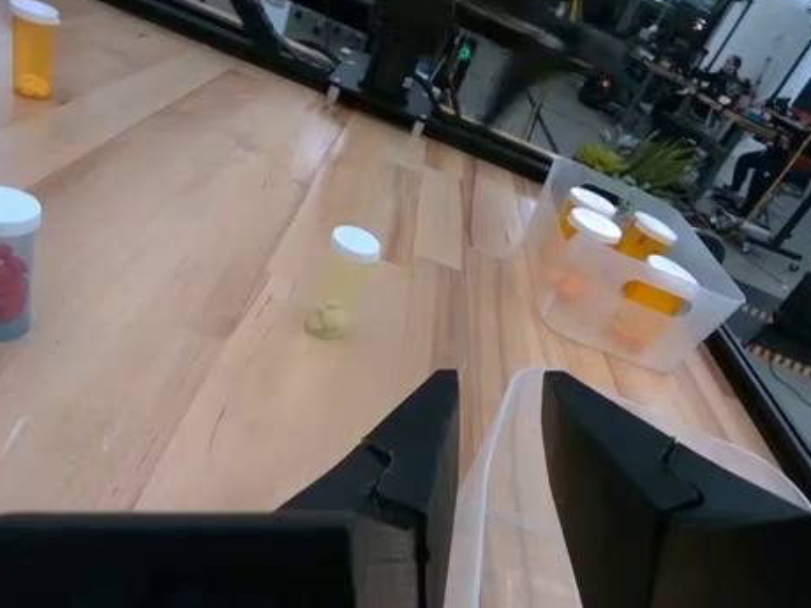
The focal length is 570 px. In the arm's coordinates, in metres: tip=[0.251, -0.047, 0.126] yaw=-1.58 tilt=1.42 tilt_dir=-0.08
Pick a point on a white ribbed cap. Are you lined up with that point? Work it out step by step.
White ribbed cap: pixel (587, 221)
Going straight down, the gripper lands: below the picture
Offset right in the picture ≈ 0.136 m
Offset up in the picture ≈ 0.344 m
Picture right, in the arm's axes = (cos(yaw), sin(yaw)) = (cos(-1.58), sin(-1.58)) = (-0.009, -1.000)
Picture up, in the arm's axes = (-sin(yaw), cos(yaw)) = (1.000, -0.009)
Move = offset right × picture right + offset up × picture up = 0.136 × (-0.009, -1.000) + 0.344 × (1.000, -0.009) = (0.343, -0.139) m
Target = tip + move = (0.251, -0.047) + (0.343, -0.139) = (0.594, -0.186) m
Distance to move = √(0.343² + (-0.139)²) = 0.370 m
Lined up (within 0.02 m)? 0.370 ≥ 0.02, so no
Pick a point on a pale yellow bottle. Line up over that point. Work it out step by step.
Pale yellow bottle: pixel (357, 247)
Going straight down, the gripper lands: below the picture
Offset right in the picture ≈ -0.031 m
Offset up in the picture ≈ 0.188 m
Picture right, in the arm's axes = (cos(yaw), sin(yaw)) = (cos(-1.58), sin(-1.58)) = (-0.009, -1.000)
Picture up, in the arm's axes = (-sin(yaw), cos(yaw)) = (1.000, -0.009)
Move = offset right × picture right + offset up × picture up = -0.031 × (-0.009, -1.000) + 0.188 × (1.000, -0.009) = (0.188, 0.029) m
Target = tip + move = (0.251, -0.047) + (0.188, 0.029) = (0.439, -0.018) m
Distance to move = √(0.188² + 0.029²) = 0.190 m
Lined up before moving (within 0.02 m)? 0.190 ≥ 0.02, so no
